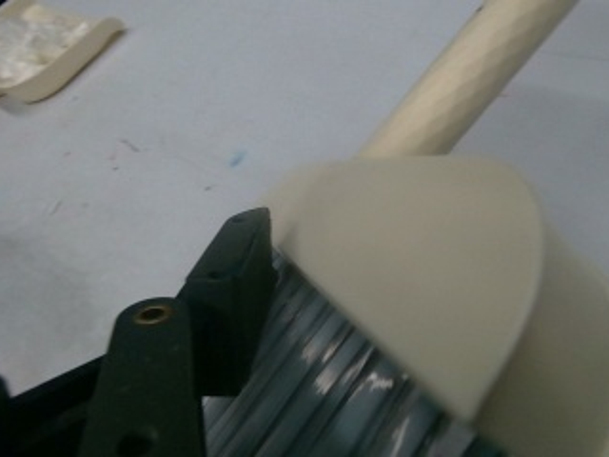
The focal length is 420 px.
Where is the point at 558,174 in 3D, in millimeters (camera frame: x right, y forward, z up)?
(105, 163, 22)

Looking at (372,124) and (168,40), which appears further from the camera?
(168,40)

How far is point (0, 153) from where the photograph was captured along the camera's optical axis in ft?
1.06

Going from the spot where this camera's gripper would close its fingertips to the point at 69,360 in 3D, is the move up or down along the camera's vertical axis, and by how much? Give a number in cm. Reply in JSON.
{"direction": "down", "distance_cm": 5.5}

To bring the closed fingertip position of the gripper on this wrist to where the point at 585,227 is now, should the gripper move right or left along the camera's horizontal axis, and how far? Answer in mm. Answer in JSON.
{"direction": "right", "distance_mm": 89}

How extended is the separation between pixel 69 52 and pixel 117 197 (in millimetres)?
172

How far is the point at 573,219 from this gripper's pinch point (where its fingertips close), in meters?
0.10

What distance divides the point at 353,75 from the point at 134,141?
14.6 cm

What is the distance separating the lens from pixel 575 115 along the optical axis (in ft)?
0.57

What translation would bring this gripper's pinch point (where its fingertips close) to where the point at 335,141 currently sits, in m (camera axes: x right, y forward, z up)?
(-0.001, 0.104, 0.052)

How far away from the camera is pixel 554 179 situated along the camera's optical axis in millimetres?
162

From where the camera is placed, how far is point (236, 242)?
0.281 feet

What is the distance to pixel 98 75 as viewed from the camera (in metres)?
0.34

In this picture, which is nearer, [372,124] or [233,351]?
[233,351]

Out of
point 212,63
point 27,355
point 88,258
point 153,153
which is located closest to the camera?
point 27,355

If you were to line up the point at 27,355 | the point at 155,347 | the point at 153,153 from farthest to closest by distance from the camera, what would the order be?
the point at 153,153 > the point at 27,355 > the point at 155,347

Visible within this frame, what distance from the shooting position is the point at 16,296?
0.777 feet

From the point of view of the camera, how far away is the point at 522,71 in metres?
0.20

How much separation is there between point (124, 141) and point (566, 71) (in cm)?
25.8

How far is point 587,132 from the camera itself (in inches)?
6.60

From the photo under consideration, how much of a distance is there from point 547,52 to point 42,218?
30.1 centimetres

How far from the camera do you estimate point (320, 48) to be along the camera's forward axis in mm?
260

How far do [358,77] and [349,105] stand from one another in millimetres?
23

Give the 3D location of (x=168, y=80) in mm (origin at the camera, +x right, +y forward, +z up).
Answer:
(-95, 300, 104)

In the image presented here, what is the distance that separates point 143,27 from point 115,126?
4.62 inches

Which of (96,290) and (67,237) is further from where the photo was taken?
(67,237)

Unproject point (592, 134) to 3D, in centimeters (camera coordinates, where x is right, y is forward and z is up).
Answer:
(12.3, 16.6, 4.0)
